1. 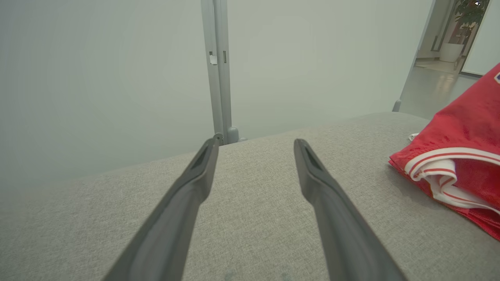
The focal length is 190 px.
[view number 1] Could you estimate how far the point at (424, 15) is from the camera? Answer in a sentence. The estimated depth of the point at (424, 15) from the camera is 81.3 cm.
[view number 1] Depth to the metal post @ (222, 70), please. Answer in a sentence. The camera is separated from the metal post @ (222, 70) by 59.0 cm.
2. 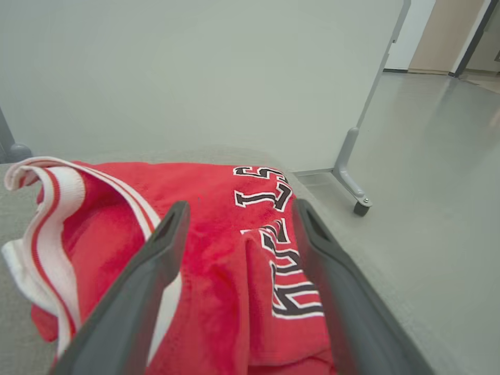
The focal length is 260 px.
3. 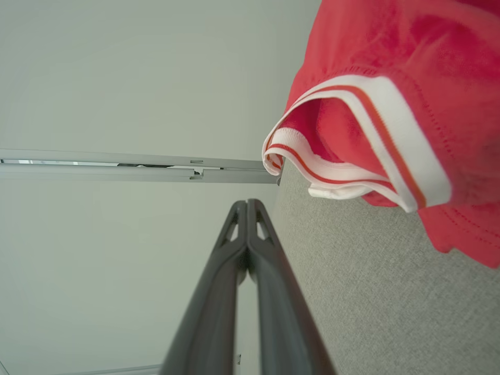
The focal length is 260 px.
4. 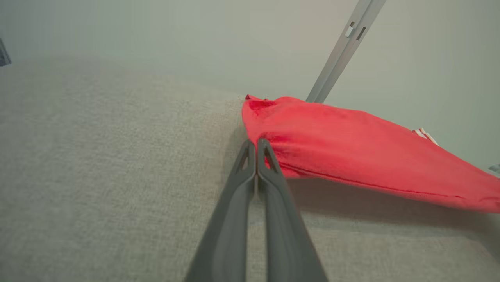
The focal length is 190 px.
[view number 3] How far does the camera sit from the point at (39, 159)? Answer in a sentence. The distance between the lens and the point at (39, 159) is 60.4 cm.
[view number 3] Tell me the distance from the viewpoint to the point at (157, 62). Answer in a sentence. The camera sees the point at (157, 62) at a depth of 57.3 cm.
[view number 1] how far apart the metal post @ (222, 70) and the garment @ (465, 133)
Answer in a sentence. The metal post @ (222, 70) and the garment @ (465, 133) are 54.4 cm apart.
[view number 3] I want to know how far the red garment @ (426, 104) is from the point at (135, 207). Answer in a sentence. As the crow flies, the red garment @ (426, 104) to the point at (135, 207) is 75.8 cm.
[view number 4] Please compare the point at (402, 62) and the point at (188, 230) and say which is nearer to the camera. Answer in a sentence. In the comparison between the point at (402, 62) and the point at (188, 230), the closer to the camera is the point at (188, 230).
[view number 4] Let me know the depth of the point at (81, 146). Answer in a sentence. The camera is separated from the point at (81, 146) by 15.4 cm.
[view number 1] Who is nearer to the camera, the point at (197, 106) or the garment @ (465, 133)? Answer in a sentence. Looking at the point at (197, 106) and the garment @ (465, 133), the camera sits closer to the garment @ (465, 133).
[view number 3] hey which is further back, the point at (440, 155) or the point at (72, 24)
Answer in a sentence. Looking at the point at (440, 155) and the point at (72, 24), the one further back is the point at (72, 24).
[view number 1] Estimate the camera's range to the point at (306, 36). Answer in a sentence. Seen from the camera, the point at (306, 36) lies at a depth of 64.7 cm.
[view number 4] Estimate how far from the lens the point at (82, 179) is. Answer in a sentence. The z-distance from the camera to the point at (82, 179) is 13.4 cm.
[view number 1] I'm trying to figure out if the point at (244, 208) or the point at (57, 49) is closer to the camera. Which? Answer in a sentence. Of the point at (244, 208) and the point at (57, 49), the shallower in depth is the point at (244, 208).
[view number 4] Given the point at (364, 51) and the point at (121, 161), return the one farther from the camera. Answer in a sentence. Of the point at (364, 51) and the point at (121, 161), the more remote from the camera is the point at (364, 51).
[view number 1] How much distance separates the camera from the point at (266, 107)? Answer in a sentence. The camera sees the point at (266, 107) at a depth of 71.5 cm.
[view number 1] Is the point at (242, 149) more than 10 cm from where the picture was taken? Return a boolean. True
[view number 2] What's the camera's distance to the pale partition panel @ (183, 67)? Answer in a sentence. Seen from the camera, the pale partition panel @ (183, 67) lies at a depth of 58.1 cm.
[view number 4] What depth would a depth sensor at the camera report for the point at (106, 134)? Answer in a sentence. By my estimate, the point at (106, 134) is 16.8 cm from the camera.
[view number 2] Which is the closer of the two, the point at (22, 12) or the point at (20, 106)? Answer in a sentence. Of the point at (22, 12) and the point at (20, 106), nearest the camera position is the point at (22, 12).
